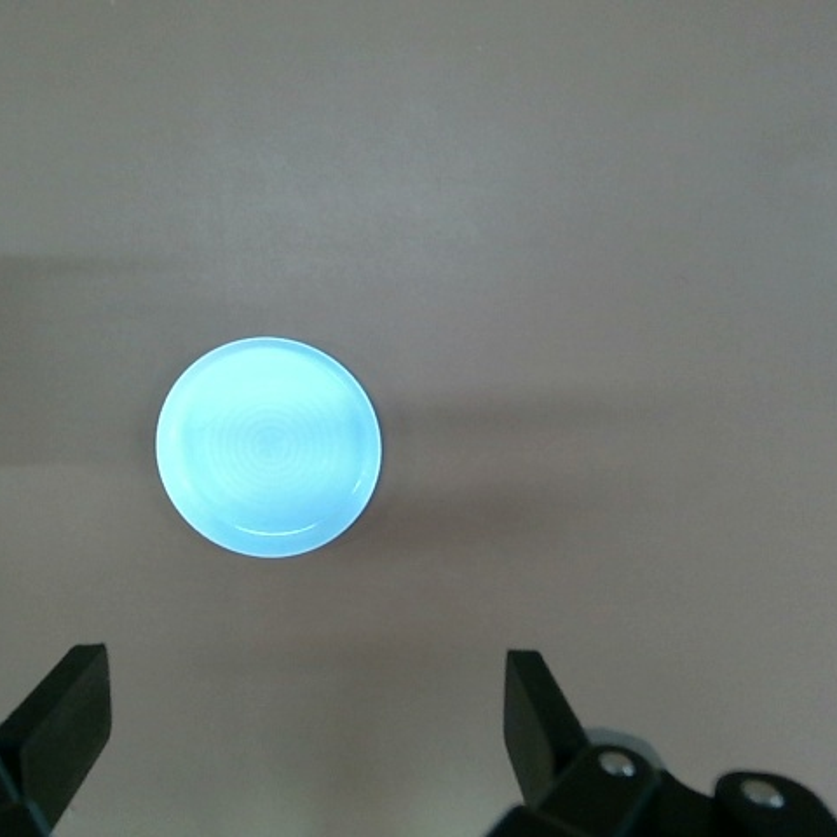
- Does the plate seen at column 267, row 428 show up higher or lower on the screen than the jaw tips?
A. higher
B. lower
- A.
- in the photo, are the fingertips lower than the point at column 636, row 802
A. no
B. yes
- A.
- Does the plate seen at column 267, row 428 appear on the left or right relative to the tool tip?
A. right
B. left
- B.
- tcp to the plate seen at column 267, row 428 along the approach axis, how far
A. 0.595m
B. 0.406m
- B.
